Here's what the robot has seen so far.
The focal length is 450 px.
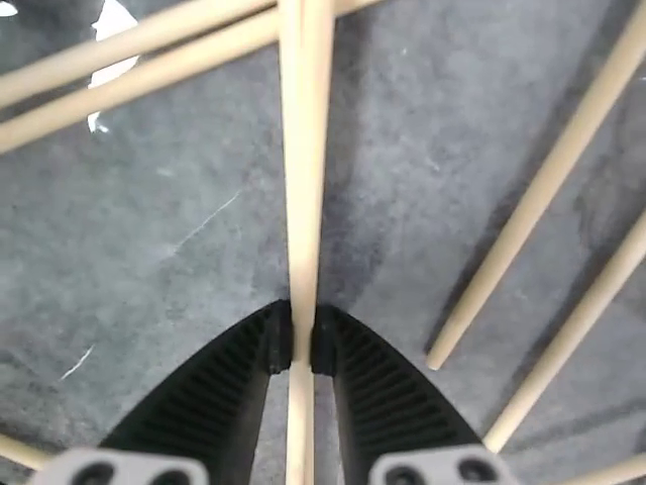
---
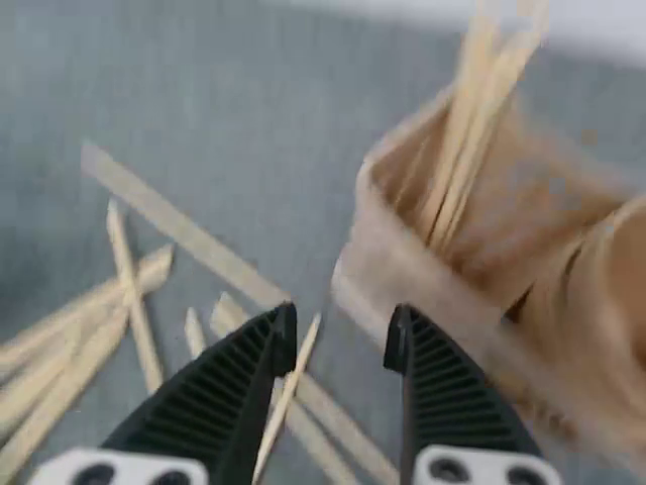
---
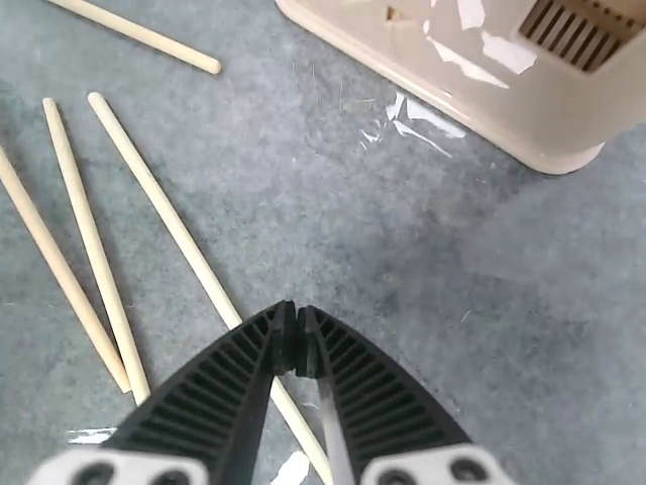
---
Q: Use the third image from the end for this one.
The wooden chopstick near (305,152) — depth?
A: 10.2 centimeters
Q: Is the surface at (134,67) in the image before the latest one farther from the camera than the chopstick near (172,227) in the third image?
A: yes
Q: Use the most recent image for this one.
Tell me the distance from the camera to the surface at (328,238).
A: 17.9 centimeters
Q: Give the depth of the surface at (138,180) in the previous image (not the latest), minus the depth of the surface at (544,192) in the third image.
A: 14.8 centimeters
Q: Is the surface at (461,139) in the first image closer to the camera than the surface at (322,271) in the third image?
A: yes
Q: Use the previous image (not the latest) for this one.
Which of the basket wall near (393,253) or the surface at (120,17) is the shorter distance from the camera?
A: the basket wall near (393,253)
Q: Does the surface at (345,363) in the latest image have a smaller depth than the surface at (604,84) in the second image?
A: yes
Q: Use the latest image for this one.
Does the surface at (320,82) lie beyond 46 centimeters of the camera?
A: no
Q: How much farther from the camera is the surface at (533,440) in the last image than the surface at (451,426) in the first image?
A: 8.2 centimeters
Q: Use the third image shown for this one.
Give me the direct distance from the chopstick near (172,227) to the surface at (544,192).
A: 14.7 centimeters
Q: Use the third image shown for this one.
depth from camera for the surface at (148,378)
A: 17.4 centimeters
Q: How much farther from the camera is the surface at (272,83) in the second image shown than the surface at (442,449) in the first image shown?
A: 28.7 centimeters
